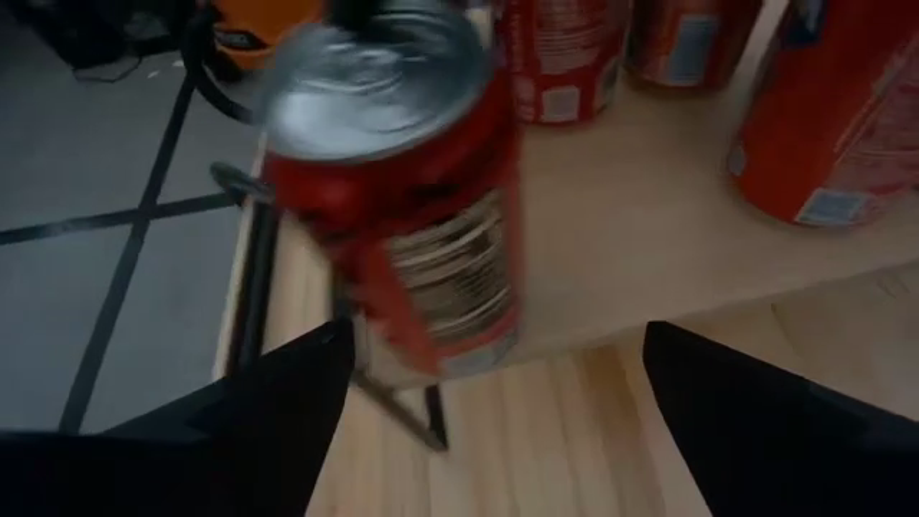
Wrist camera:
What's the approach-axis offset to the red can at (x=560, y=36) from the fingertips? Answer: 0.124 meters
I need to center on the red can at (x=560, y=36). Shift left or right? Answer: right
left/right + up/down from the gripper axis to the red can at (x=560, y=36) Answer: 0.032 meters to the right, then 0.079 meters up
